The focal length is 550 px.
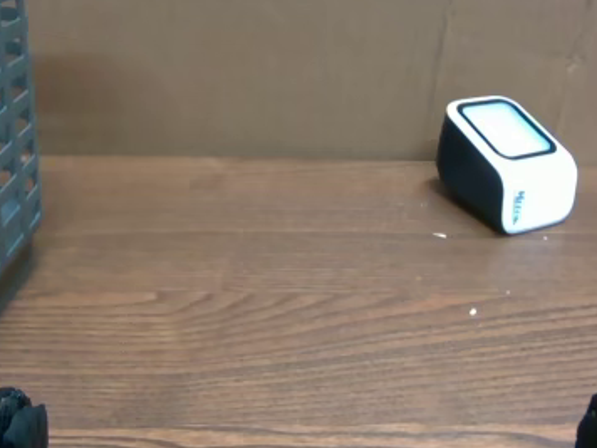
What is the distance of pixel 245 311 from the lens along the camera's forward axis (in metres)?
0.386

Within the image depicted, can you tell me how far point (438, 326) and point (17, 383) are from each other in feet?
0.888

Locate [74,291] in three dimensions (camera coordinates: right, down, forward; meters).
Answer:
(-0.164, 0.049, 0.399)

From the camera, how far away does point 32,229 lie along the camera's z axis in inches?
15.36

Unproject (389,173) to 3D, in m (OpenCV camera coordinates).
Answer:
(0.099, -0.055, 0.596)

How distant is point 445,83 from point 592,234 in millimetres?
219

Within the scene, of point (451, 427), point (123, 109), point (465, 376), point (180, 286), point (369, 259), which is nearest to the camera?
point (451, 427)

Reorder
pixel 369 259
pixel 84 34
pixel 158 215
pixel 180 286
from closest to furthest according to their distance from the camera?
1. pixel 180 286
2. pixel 369 259
3. pixel 158 215
4. pixel 84 34

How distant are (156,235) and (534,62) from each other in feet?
1.420

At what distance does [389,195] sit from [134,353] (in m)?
0.305

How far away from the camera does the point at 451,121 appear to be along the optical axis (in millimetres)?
506

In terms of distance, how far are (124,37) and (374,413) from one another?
45.7cm

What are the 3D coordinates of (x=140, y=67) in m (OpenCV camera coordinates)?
(-0.170, -0.167, 0.584)

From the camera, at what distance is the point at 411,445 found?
29.2cm

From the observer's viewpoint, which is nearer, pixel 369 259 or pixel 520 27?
pixel 369 259

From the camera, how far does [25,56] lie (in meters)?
0.353

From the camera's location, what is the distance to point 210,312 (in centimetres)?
38.3

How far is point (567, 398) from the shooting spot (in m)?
0.324

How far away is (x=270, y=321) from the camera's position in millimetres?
378

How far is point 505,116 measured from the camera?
0.521 m

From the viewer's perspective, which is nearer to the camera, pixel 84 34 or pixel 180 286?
pixel 180 286

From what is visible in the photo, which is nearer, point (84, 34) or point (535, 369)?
point (535, 369)

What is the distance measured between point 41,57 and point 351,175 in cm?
35.3
